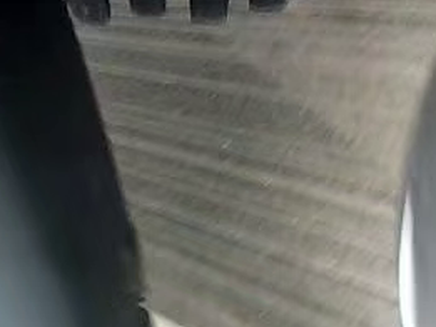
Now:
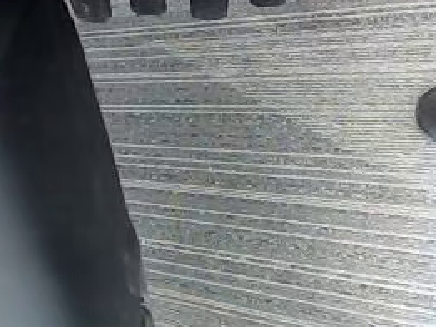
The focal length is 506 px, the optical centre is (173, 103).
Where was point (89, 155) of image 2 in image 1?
on the gripper
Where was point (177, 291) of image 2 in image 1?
[176, 256]
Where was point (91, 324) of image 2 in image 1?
on the gripper
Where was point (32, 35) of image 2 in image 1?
on the gripper
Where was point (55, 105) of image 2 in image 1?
on the gripper
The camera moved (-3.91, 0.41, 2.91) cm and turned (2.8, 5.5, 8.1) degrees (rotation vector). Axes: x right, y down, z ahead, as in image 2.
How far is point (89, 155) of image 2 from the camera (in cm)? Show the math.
In image 1: it moves with the camera, so can't triangulate
Depth ≈ 6.5 cm
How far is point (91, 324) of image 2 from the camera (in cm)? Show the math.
In image 1: it moves with the camera, so can't triangulate
Depth ≈ 6.3 cm
